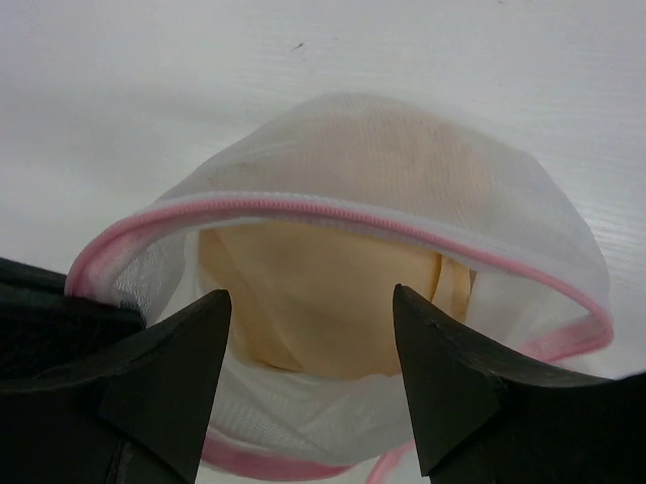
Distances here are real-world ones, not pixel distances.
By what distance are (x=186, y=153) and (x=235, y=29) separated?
0.284 ft

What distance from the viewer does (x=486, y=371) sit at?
0.238 feet

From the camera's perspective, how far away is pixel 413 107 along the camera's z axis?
234 millimetres

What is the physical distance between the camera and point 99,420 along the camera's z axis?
6.5 cm

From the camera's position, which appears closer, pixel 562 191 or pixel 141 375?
pixel 141 375

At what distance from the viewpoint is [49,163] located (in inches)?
11.46

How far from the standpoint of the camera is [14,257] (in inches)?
11.77

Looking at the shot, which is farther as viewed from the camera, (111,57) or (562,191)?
(111,57)

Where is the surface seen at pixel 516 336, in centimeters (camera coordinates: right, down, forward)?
(10.7, 5.1, 22.2)

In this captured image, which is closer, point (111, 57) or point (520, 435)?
point (520, 435)

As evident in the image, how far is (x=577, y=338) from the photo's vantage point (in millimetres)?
216

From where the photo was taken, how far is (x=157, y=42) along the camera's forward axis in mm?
270

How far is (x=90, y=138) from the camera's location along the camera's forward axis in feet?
0.93

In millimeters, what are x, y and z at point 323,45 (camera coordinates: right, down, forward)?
(-1, -123, 245)

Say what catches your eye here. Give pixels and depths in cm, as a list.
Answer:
- beige bra (324, 292): 23.3 cm

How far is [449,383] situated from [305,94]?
0.21 meters

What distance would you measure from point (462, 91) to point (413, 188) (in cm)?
6.3

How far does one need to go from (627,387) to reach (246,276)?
0.21 m
